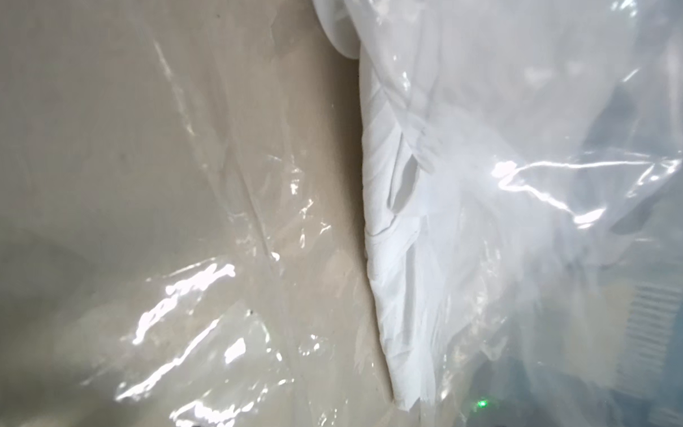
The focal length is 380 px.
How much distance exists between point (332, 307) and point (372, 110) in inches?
3.17

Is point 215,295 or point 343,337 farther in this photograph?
point 343,337

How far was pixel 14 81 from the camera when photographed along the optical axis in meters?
0.073

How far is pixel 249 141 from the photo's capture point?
12.0cm

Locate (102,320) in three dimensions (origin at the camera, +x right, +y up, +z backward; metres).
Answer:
(-0.055, -0.023, -0.089)

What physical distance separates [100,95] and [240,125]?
0.124ft

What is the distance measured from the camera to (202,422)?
0.116 m

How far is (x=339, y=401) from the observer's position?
7.23 inches

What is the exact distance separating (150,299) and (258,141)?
5.3 centimetres

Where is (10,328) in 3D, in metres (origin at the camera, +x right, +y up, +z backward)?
(-0.064, -0.021, -0.075)

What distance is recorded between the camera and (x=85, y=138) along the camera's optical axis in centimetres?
8.3

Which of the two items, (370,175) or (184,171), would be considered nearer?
(184,171)

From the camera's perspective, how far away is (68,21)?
0.079 m

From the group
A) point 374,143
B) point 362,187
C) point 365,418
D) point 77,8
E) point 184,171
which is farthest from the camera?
point 365,418

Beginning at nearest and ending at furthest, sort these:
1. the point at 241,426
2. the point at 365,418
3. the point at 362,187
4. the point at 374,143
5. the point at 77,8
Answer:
the point at 77,8
the point at 241,426
the point at 374,143
the point at 362,187
the point at 365,418

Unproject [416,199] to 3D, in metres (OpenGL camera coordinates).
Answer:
(0.036, 0.006, -0.181)

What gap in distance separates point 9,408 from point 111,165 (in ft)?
0.163

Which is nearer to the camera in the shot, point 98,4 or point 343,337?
point 98,4

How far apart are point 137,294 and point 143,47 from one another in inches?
2.16

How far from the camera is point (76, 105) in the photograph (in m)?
0.082

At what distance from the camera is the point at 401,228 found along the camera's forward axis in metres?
0.183

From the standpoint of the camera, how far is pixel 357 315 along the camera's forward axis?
0.186 meters
